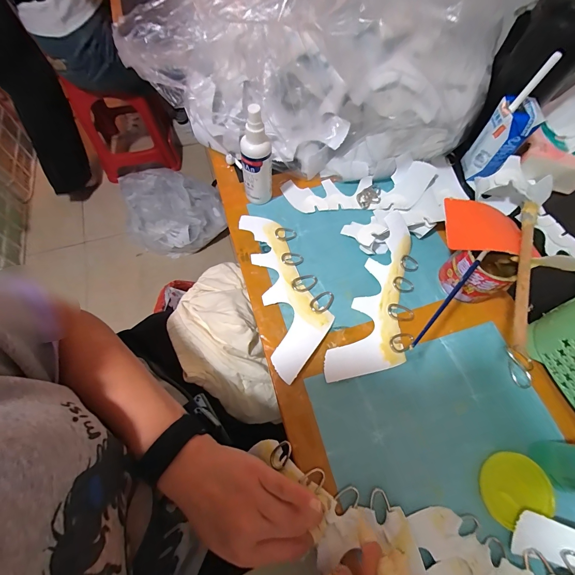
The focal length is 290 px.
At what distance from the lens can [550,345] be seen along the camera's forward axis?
12.23 inches

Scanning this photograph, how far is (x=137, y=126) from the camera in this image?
4.612 ft

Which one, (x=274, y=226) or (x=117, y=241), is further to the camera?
(x=117, y=241)

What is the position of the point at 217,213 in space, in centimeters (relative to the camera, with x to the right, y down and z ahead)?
(-29.2, -31.2, 122.9)

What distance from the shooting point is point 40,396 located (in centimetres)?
23.2

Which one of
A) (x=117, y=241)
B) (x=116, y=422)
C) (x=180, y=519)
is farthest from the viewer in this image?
(x=117, y=241)

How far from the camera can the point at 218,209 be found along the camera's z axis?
1.23 meters

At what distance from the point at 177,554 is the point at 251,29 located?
620 millimetres

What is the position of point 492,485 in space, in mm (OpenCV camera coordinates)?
(199, 192, 284)

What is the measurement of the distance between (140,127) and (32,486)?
1.63 meters

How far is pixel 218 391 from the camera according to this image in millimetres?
460

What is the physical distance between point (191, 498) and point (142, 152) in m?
1.29

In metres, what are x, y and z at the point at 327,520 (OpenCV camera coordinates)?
(0.037, 0.219, 0.274)

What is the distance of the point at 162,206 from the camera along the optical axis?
3.658ft

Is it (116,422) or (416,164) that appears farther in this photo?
(416,164)

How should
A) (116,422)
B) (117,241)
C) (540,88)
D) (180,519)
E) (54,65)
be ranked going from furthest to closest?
(117,241) → (54,65) → (540,88) → (180,519) → (116,422)

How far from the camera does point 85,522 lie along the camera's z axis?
20.4 cm

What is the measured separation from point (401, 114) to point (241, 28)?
0.22 metres

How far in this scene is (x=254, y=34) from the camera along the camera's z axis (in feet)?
1.16

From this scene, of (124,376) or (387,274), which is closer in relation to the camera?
(124,376)

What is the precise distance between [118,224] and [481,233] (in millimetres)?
1263

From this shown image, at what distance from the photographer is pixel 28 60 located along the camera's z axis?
1132mm

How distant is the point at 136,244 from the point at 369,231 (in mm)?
1076
